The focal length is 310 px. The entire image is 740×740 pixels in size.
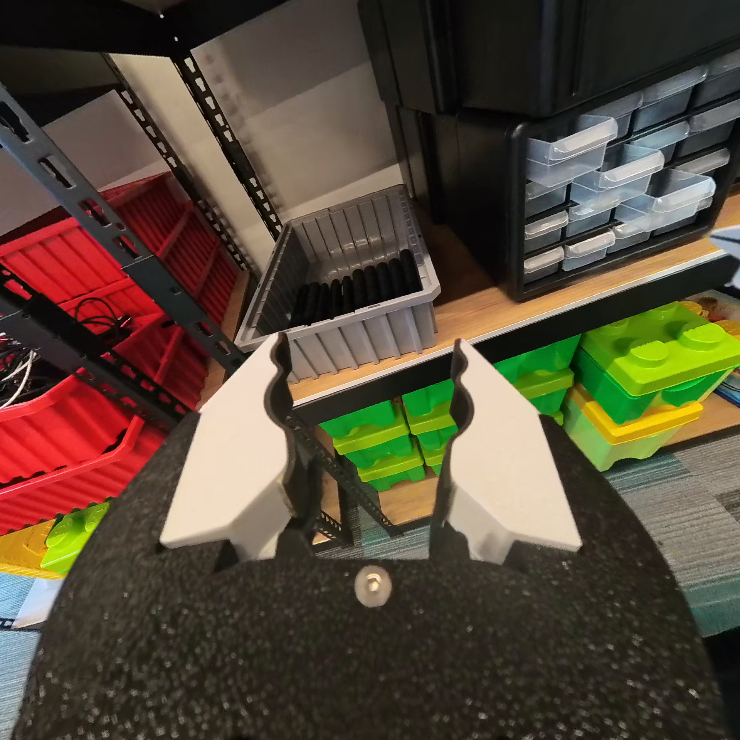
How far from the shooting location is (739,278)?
12.09 inches

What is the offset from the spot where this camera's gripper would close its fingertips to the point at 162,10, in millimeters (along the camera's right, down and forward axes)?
(-367, -619, 396)

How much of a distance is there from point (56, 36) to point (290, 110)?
1.795 feet

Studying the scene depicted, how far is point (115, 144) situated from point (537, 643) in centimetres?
110.2

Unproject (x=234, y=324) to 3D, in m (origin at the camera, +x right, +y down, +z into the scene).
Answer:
(-0.317, -0.106, 0.724)

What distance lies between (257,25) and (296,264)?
19.64 inches

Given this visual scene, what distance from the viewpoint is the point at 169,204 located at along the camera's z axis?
2.337 feet

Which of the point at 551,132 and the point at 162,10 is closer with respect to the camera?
the point at 551,132

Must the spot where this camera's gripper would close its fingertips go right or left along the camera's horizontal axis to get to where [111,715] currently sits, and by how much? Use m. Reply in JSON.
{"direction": "left", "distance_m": 0.032}

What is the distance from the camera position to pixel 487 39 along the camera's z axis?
0.311 meters

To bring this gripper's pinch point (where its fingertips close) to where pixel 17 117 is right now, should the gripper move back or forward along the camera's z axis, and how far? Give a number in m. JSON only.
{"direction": "forward", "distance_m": 0.059}

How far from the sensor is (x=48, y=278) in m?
0.500

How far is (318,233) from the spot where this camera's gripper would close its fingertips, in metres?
0.617

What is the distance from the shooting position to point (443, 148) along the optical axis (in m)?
0.507

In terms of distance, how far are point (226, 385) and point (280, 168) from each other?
3.027ft

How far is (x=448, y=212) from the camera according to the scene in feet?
2.003

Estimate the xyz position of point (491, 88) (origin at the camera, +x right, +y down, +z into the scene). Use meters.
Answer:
(0.130, -0.300, 0.331)

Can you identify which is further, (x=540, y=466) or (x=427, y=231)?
(x=427, y=231)

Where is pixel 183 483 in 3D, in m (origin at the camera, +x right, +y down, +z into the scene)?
(-0.042, 0.025, 0.070)

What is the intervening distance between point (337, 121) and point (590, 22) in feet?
2.269

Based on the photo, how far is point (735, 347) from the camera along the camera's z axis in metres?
0.494

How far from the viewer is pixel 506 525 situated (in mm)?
62

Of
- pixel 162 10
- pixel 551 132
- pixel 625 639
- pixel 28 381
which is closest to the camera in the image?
pixel 625 639

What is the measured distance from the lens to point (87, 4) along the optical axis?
1.180 feet

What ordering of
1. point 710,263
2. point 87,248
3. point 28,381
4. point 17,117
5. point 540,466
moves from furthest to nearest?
point 87,248, point 28,381, point 710,263, point 17,117, point 540,466

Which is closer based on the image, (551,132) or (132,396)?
(551,132)

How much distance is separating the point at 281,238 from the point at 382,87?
0.401m
